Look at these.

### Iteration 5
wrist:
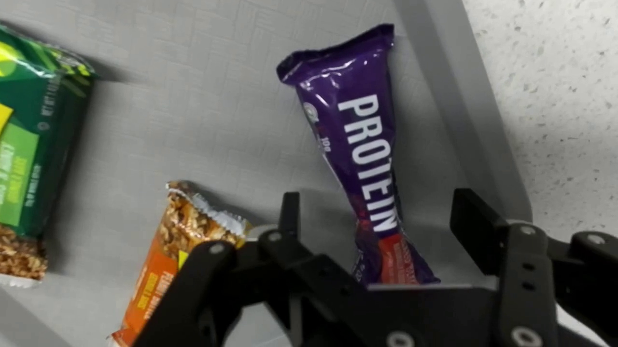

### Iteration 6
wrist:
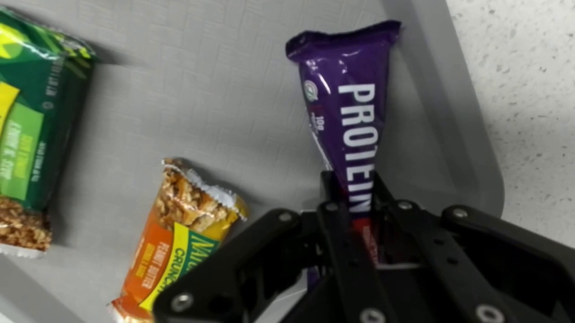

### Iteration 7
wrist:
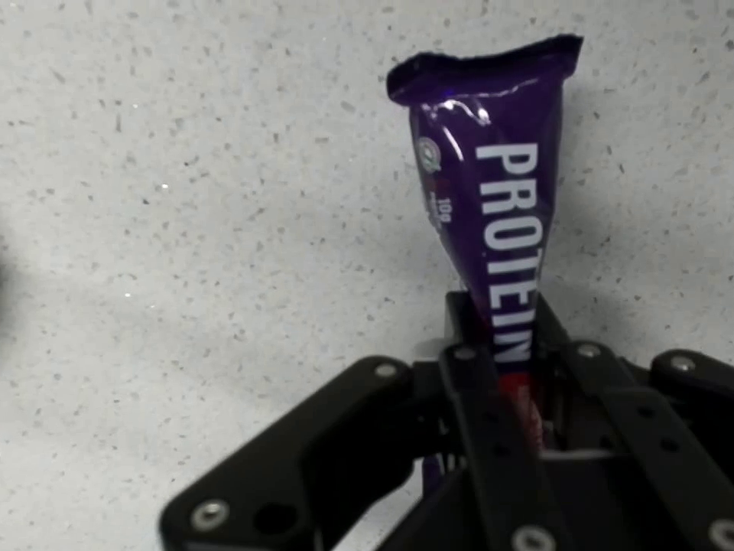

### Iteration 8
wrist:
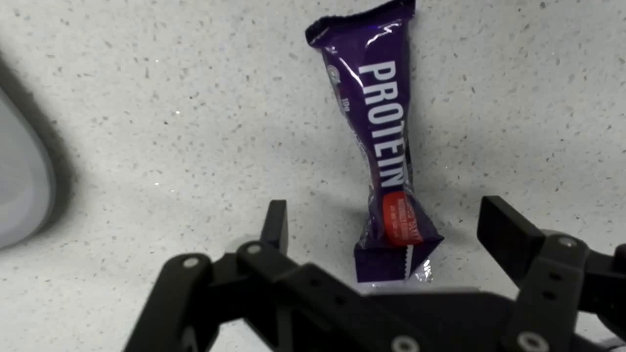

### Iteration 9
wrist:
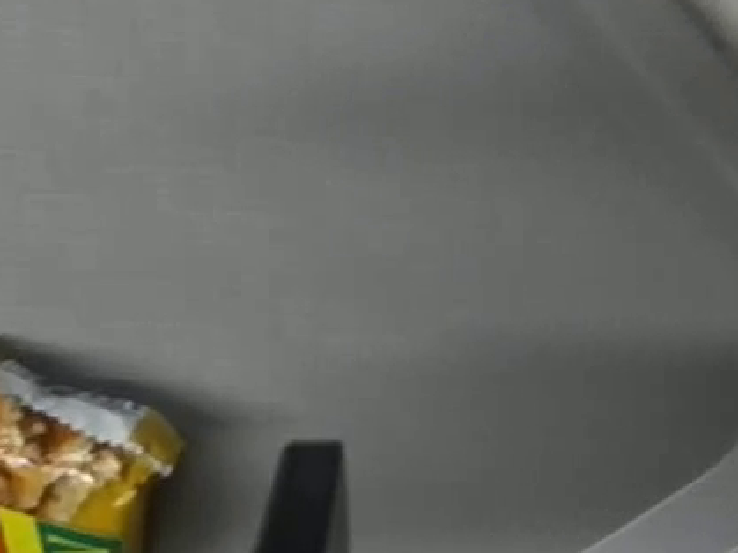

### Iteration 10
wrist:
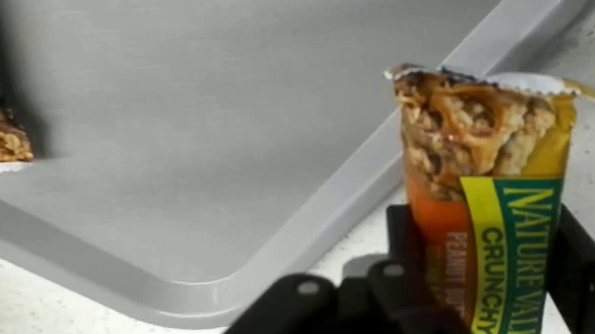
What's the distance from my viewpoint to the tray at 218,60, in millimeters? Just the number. 244
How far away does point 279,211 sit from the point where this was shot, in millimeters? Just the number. 286
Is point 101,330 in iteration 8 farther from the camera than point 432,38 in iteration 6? yes
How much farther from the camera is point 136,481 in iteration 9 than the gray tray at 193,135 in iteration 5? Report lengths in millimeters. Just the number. 77
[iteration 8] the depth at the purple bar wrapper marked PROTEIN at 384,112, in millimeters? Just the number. 162
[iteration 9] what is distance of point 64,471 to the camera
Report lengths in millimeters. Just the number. 246
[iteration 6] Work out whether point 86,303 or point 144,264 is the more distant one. point 86,303
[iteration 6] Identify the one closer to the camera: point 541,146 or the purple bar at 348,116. purple bar at 348,116
